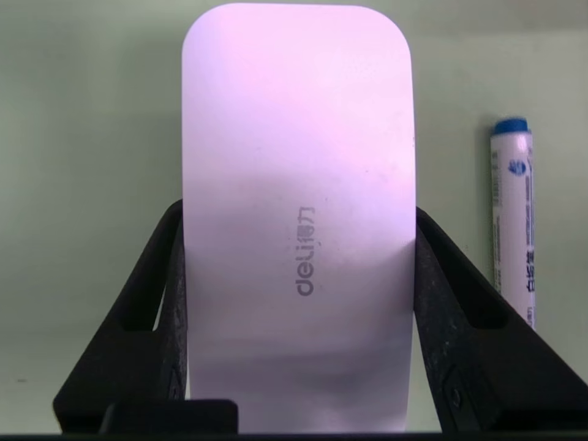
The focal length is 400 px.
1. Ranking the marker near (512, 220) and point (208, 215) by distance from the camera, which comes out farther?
The marker near (512, 220).
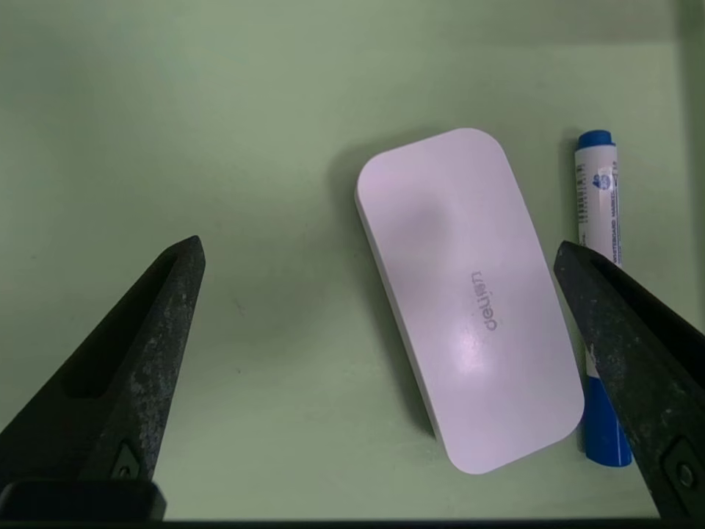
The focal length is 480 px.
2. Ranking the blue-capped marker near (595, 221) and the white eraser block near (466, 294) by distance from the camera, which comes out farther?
The blue-capped marker.
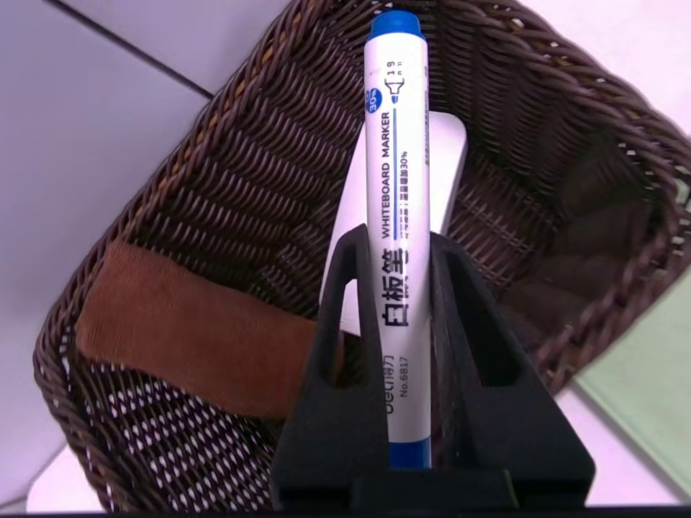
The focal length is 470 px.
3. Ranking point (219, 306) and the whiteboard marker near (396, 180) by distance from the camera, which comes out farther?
Point (219, 306).
